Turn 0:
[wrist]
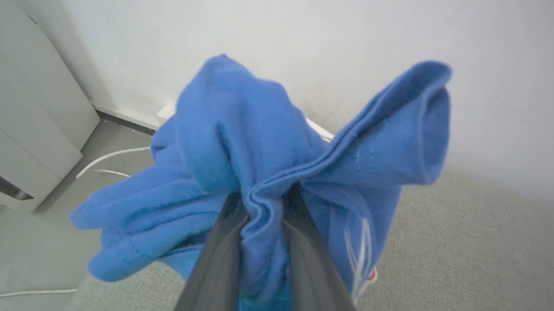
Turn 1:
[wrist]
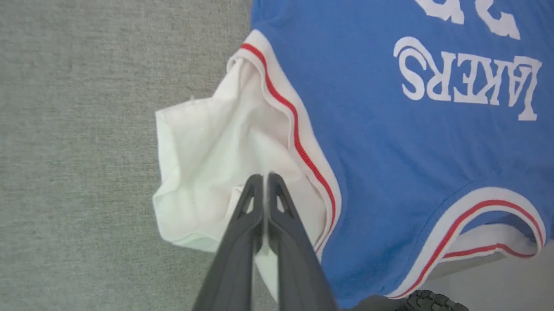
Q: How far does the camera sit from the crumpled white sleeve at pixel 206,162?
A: ~116 millimetres
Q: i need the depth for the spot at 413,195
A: ~161 millimetres
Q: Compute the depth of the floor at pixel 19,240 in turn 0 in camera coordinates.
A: ~608 millimetres
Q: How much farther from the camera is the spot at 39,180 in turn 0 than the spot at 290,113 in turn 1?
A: 499 millimetres
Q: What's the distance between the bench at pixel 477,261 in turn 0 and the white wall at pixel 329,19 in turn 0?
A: ~377 millimetres
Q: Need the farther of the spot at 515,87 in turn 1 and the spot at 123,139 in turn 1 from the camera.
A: the spot at 515,87 in turn 1
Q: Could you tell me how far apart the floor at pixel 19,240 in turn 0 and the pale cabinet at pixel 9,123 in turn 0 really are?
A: ~331 millimetres
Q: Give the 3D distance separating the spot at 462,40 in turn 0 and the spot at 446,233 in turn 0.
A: ~261 millimetres
